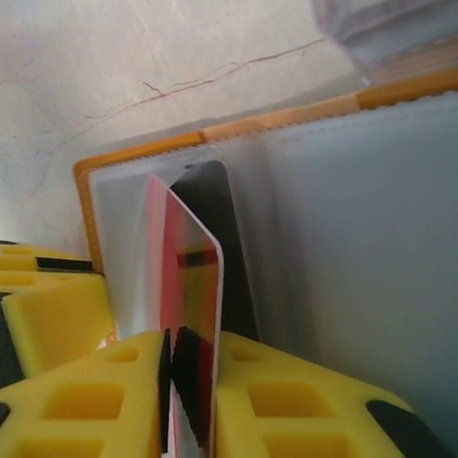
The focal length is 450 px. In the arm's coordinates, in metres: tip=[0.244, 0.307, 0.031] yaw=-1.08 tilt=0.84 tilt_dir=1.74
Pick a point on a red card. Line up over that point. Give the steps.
Red card: pixel (200, 274)
Going straight down, the gripper lands at: (184, 354)
Error right in the image ≈ 0.006 m
Error up in the image ≈ 0.020 m
Image right, in the arm's axes = (cos(yaw), sin(yaw)) = (cos(-1.08), sin(-1.08)) = (0.471, -0.882)
Image up, in the arm's axes = (-sin(yaw), cos(yaw)) = (0.882, 0.471)
Move = error right × image right + error up × image up = 0.006 × (0.471, -0.882) + 0.020 × (0.882, 0.471) = (0.020, 0.004) m
Goal = tip + move = (0.244, 0.307) + (0.020, 0.004) = (0.264, 0.311) m
Length of the move = √(0.020² + 0.004²) = 0.02040 m
Lined up already (within 0.02 m)? 0.02040 ≥ 0.02, so no
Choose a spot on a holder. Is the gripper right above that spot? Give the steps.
Holder: pixel (389, 251)
Going straight down, the gripper lands at: (184, 354)
Error right in the image ≈ 0.030 m
Error up in the image ≈ 0.025 m
Image right, in the arm's axes = (cos(yaw), sin(yaw)) = (cos(-1.08), sin(-1.08)) = (0.471, -0.882)
Image up, in the arm's axes = (-sin(yaw), cos(yaw)) = (0.882, 0.471)
Move = error right × image right + error up × image up = 0.030 × (0.471, -0.882) + 0.025 × (0.882, 0.471) = (0.036, -0.015) m
Goal = tip + move = (0.244, 0.307) + (0.036, -0.015) = (0.280, 0.292) m
Length of the move = √(0.036² + (-0.015)²) = 0.039 m
Lined up (within 0.02 m)? 0.039 ≥ 0.02, so no
